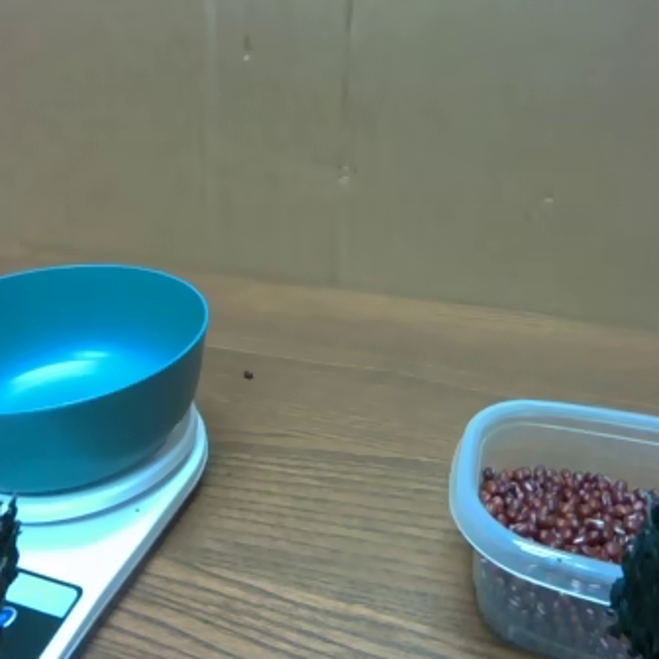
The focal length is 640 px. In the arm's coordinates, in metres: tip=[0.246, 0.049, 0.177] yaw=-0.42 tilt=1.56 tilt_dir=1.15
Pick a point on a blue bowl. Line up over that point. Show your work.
Blue bowl: pixel (34, 371)
Where the gripper would land: below the image
Offset right in the image ≈ -0.182 m
Offset up in the image ≈ 0.269 m
Image right, in the arm's axes = (cos(yaw), sin(yaw)) = (cos(-0.42), sin(-0.42)) = (0.913, -0.408)
Image up, in the arm's axes = (-sin(yaw), cos(yaw)) = (0.408, 0.913)
Move = offset right * image right + offset up * image up = -0.182 * (0.913, -0.408) + 0.269 * (0.408, 0.913) = (-0.056, 0.320) m
New position = tip + move = (0.246, 0.049) + (-0.056, 0.320) = (0.190, 0.369) m
Distance to move = sqrt((-0.056)^2 + 0.320^2) = 0.325 m
Already lined up (within 0.02 m)? 0.325 >= 0.02, so no
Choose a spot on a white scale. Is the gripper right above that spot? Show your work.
White scale: pixel (91, 528)
Where the gripper would land: below the image
Offset right in the image ≈ -0.112 m
Offset up in the image ≈ 0.163 m
Image right, in the arm's axes = (cos(yaw), sin(yaw)) = (cos(-0.42), sin(-0.42)) = (0.913, -0.408)
Image up, in the arm's axes = (-sin(yaw), cos(yaw)) = (0.408, 0.913)
Move = offset right * image right + offset up * image up = -0.112 * (0.913, -0.408) + 0.163 * (0.408, 0.913) = (-0.036, 0.195) m
New position = tip + move = (0.246, 0.049) + (-0.036, 0.195) = (0.210, 0.244) m
Distance to move = sqrt((-0.036)^2 + 0.195^2) = 0.198 m
Lined up (within 0.02 m)? 0.198 >= 0.02, so no
